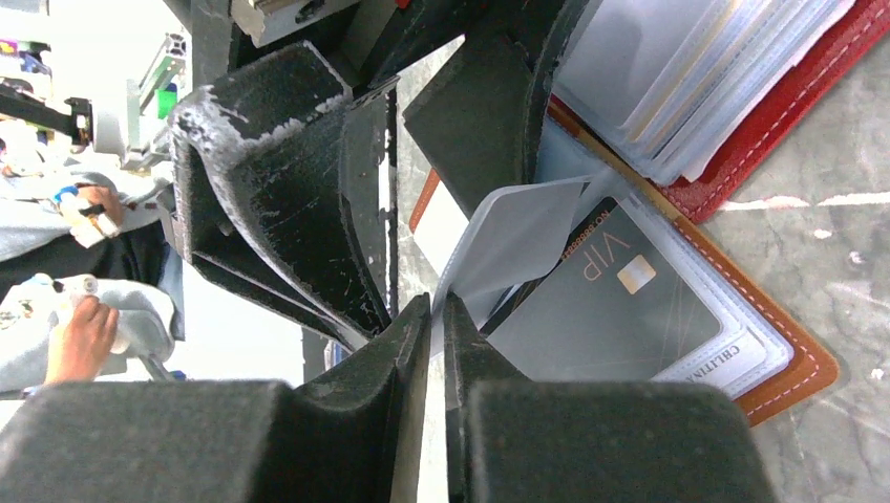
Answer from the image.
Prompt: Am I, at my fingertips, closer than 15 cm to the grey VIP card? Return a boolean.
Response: True

